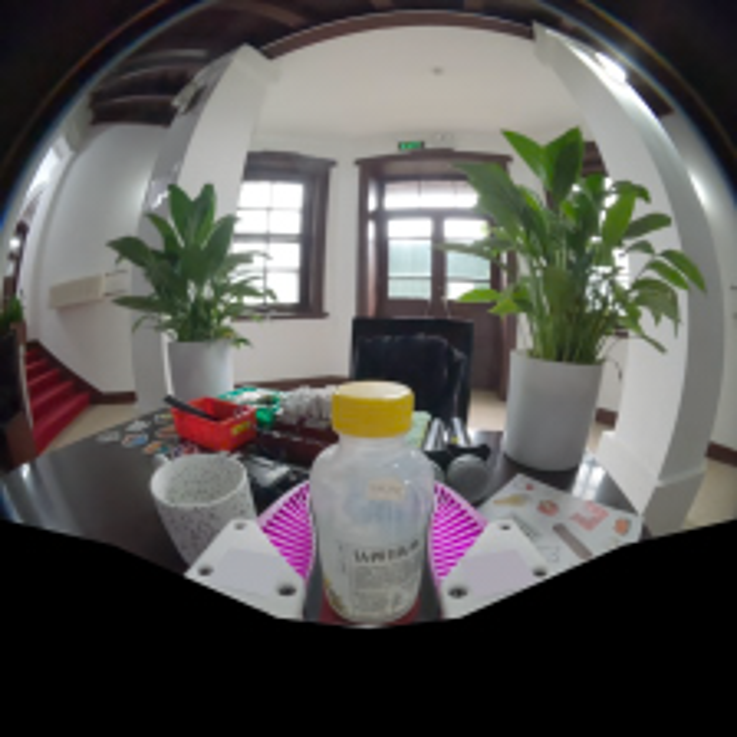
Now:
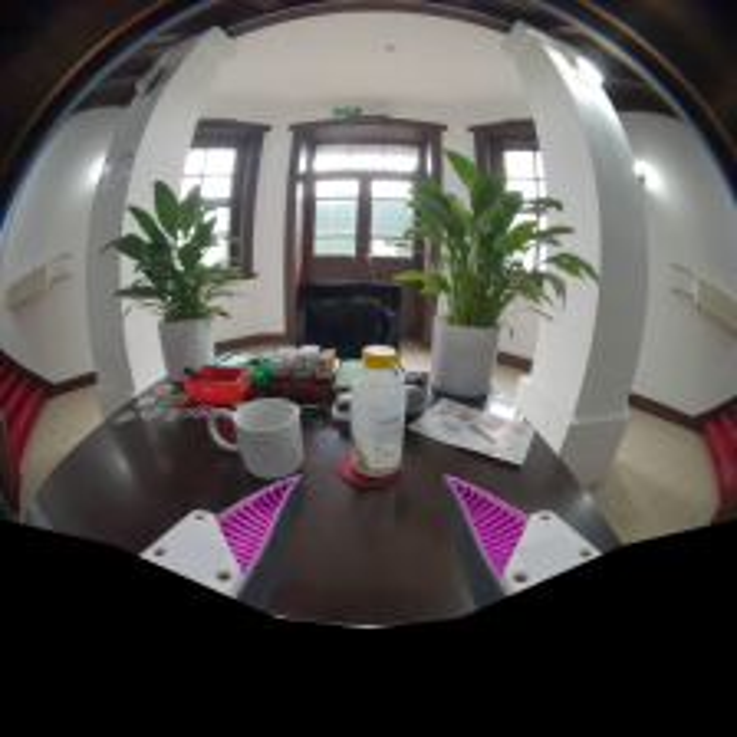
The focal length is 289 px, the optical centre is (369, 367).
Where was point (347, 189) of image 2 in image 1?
[419, 228]
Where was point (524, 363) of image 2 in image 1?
[603, 416]
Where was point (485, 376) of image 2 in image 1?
[581, 439]
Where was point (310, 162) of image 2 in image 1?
[381, 200]
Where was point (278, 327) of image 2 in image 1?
[344, 370]
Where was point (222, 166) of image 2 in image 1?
[289, 201]
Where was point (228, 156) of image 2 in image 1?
[296, 191]
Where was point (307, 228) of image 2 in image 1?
[381, 269]
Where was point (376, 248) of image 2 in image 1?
[452, 291]
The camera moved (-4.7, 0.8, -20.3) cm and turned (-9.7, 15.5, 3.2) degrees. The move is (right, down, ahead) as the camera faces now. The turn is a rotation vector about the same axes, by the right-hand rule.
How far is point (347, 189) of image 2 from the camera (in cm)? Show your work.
In image 1: (419, 228)
Lens distortion: too large to triangulate
Depth by eye: about 311.5 cm
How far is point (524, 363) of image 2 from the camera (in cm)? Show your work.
In image 1: (603, 416)
Lens distortion: too large to triangulate
Depth by eye: about 291.9 cm
